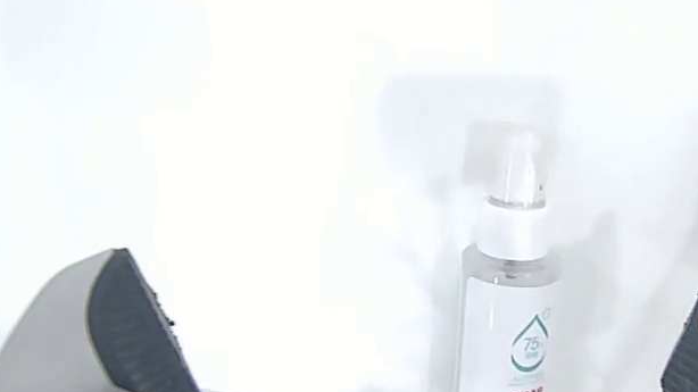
the white nozzle grip opening (mm) = 20
the white nozzle tip-to-tip length (mm) = 44
the white nozzle z distance from camera (mm) = 195
